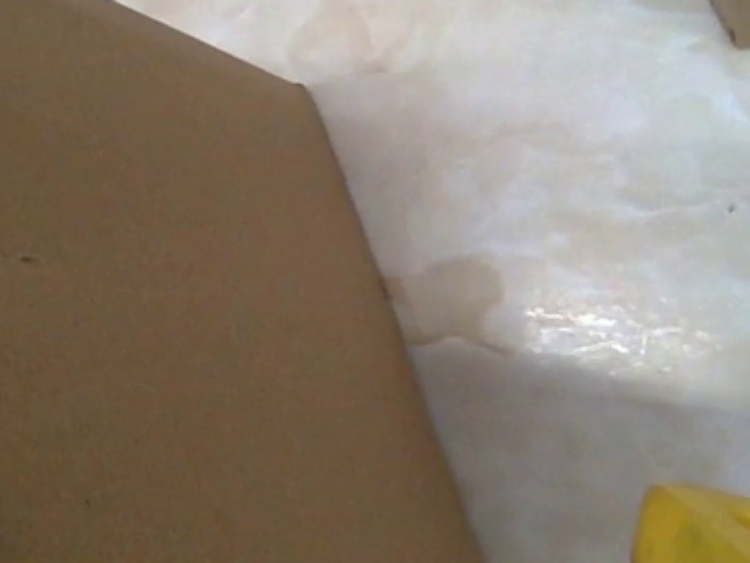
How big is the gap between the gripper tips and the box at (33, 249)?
0.060 metres in a straight line.
